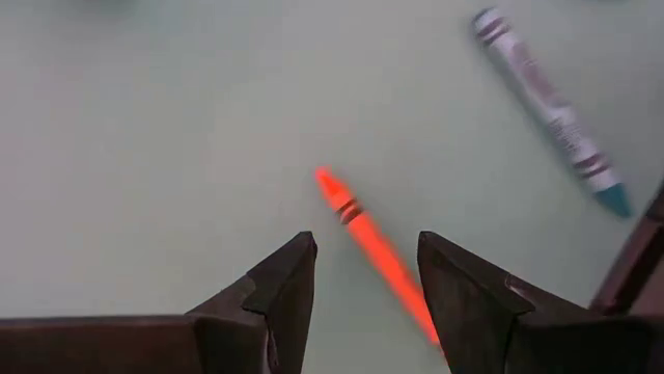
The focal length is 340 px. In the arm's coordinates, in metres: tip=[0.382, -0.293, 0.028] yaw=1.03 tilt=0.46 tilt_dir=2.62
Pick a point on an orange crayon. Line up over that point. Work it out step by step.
Orange crayon: at (376, 250)
Spot straight below the gripper: (362, 245)
Gap right in the picture ≈ 0.005 m
Gap up in the picture ≈ -0.002 m
Picture right, in the arm's axes = (cos(yaw), sin(yaw)) = (cos(1.03), sin(1.03)) = (0.515, 0.857)
Picture up, in the arm's axes = (-sin(yaw), cos(yaw)) = (-0.857, 0.515)
Move = gap right × picture right + gap up × picture up = 0.005 × (0.515, 0.857) + (-0.002) × (-0.857, 0.515) = (0.004, 0.003) m
Target = tip + move = (0.382, -0.293) + (0.004, 0.003) = (0.386, -0.290) m
Length of the move = √(0.004² + 0.003²) = 0.005 m
Lined up already (within 0.02 m)? 0.005 < 0.02, so yes
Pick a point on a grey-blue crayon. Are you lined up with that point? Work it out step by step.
Grey-blue crayon: at (548, 109)
Spot straight below the gripper: (362, 245)
Gap right in the picture ≈ 0.069 m
Gap up in the picture ≈ 0.051 m
Picture right, in the arm's axes = (cos(yaw), sin(yaw)) = (cos(1.03), sin(1.03)) = (0.515, 0.857)
Picture up, in the arm's axes = (-sin(yaw), cos(yaw)) = (-0.857, 0.515)
Move = gap right × picture right + gap up × picture up = 0.069 × (0.515, 0.857) + 0.051 × (-0.857, 0.515) = (-0.008, 0.085) m
Target = tip + move = (0.382, -0.293) + (-0.008, 0.085) = (0.374, -0.208) m
Length of the move = √((-0.008)² + 0.085²) = 0.085 m
Lined up (within 0.02 m)? 0.085 ≥ 0.02, so no
